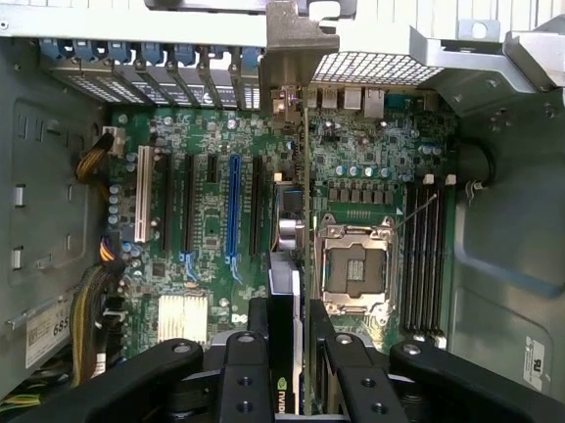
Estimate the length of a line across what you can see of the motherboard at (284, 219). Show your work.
True size ≈ 31.7 cm
Endpoints: (106, 226), (450, 214)
Size in pixels = √((450 − 106)² + (226 − 214)²) = 344 px
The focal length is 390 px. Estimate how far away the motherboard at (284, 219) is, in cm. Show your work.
Distance from the camera = focal length × true size / size in pixels = 390 × 31.7 / 344 = 35.9 cm
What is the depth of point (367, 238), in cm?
35.3
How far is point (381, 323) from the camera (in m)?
0.358
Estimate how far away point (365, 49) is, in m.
0.205
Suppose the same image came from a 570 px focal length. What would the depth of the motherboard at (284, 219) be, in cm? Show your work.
Distance from the camera = focal length × true size / size in pixels = 570 × 31.7 / 344 = 52.5 cm
